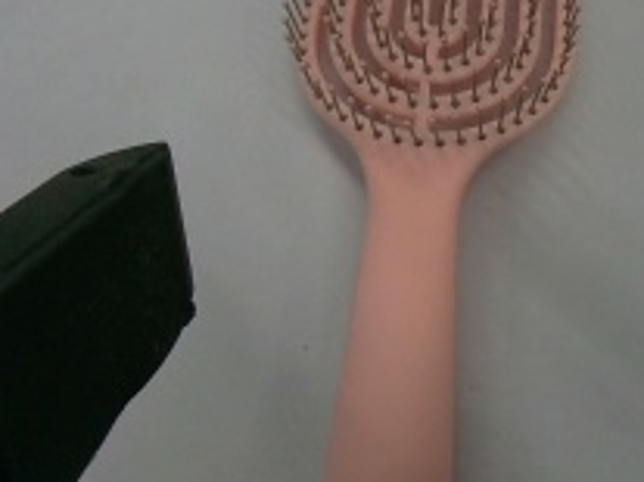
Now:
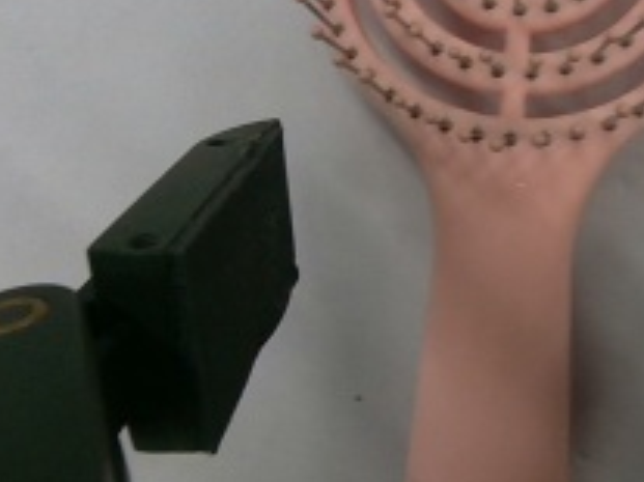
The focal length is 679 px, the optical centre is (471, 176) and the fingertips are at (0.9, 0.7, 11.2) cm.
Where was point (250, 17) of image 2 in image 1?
[250, 79]
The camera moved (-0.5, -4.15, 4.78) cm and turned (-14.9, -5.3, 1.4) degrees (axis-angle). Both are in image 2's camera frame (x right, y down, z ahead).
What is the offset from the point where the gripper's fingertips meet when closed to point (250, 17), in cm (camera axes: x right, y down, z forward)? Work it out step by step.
In image 1: (250, 79)
Lens distortion: small
Corrected for the turn = (250, 79) rotated by (14.9, 5.3, -1.4) degrees = (300, -102)
Disparity in y = -102 − 17 = -119 px
Pixels from centre = -102 − 176 = -278 px
Depth = (focal length × move down − pixels from centre × move ahead) / disparity = (679 × (-4.15) − (-278) × 4.78) / (-119) = (-2817.85 − (-1328.84)) / (-119) = -1489.01 / (-119) = 12.5 cm
Right of the camera = (x − centre x) × depth / focal length = (250 − 471) × 12.5 / 679 = -4.1 cm
Down from the camera = (y − centre y) × depth / focal length = (17 − 176) × 12.5 / 679 = -2.9 cm
Offset = (right, down, depth) − fingertips = (-4.1, -2.9, 12.5) − (0.9, 0.7, 11.2) = (-5.0, -3.6, 1.3) cm
Would closing now pinch that exact spot? no
